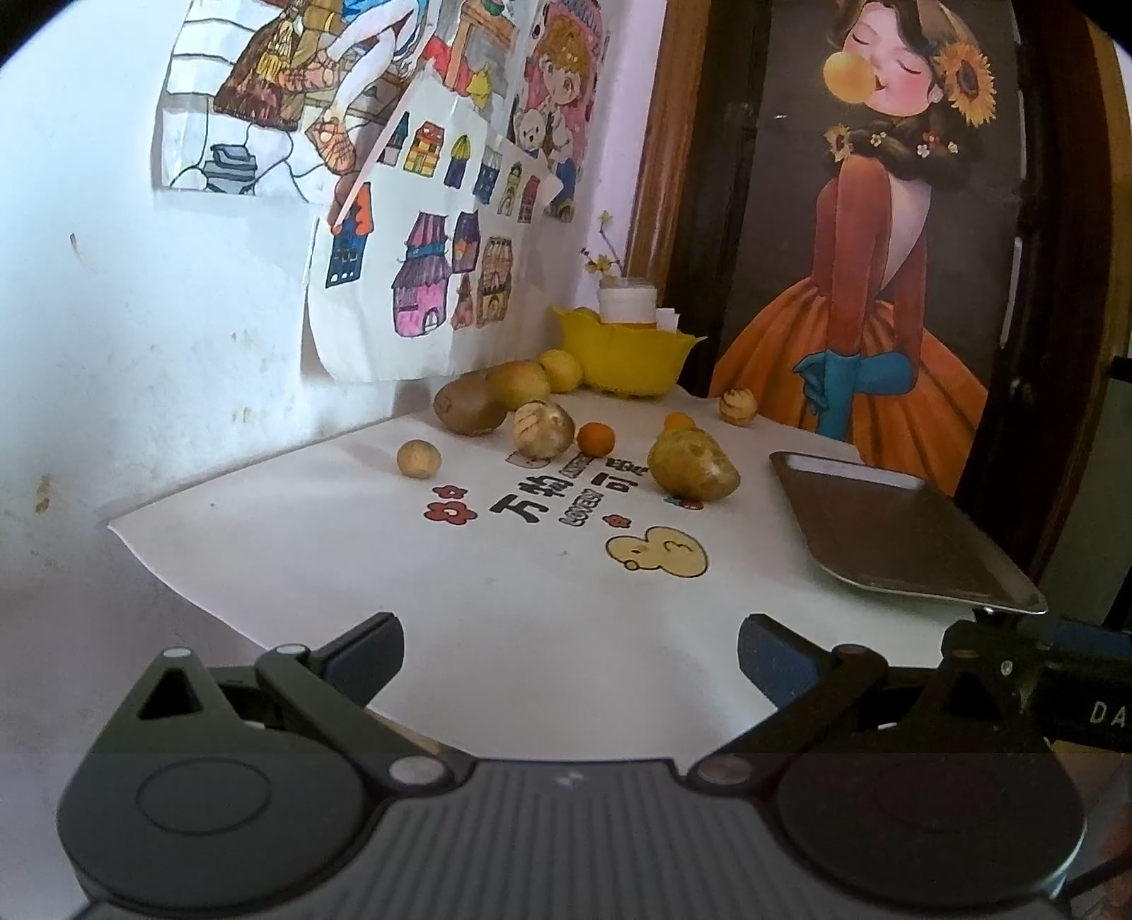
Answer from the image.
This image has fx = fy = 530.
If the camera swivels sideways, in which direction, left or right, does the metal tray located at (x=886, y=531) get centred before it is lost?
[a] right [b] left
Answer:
[a]
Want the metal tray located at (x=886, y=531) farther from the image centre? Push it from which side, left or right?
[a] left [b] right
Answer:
[a]
